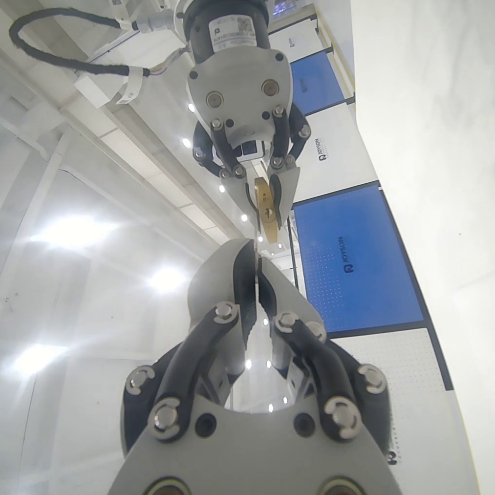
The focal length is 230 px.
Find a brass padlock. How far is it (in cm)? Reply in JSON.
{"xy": [266, 215], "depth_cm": 16.9}
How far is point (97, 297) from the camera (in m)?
3.942
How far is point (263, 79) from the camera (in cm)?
15.4
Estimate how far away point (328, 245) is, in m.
2.358
